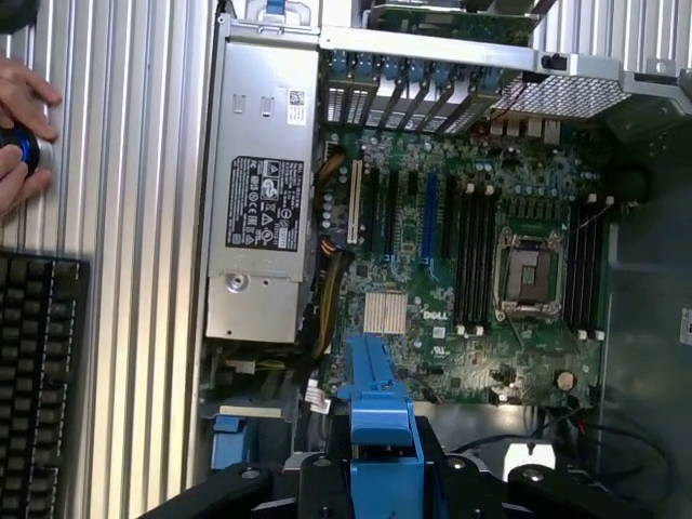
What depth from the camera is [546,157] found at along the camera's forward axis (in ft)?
1.533

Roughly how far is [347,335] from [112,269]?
0.864ft

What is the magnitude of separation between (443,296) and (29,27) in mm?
534

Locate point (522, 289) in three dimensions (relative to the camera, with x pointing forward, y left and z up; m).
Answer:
(0.465, -0.195, -0.027)

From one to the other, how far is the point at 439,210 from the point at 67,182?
1.329 ft

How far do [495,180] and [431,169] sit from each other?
0.072m

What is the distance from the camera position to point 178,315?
1.522 ft

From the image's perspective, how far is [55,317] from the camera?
424 millimetres

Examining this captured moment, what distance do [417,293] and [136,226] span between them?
314 millimetres

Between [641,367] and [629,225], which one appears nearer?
[641,367]

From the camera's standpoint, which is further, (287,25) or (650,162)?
(650,162)

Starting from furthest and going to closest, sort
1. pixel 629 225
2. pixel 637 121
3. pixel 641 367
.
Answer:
pixel 629 225, pixel 641 367, pixel 637 121

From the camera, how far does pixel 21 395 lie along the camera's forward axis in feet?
1.387

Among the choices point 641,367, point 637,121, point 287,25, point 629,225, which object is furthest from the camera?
point 629,225

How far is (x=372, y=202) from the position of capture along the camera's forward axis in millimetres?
451

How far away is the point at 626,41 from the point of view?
0.493m

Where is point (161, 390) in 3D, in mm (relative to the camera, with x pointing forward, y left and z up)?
(463, 201, -138)

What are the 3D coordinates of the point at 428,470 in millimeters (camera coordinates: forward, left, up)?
(118, -23, -57)

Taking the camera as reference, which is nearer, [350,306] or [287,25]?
[287,25]

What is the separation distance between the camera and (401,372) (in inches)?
17.98

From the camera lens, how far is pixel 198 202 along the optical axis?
464 mm

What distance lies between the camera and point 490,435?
1.541 ft

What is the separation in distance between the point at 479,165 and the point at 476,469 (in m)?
0.397
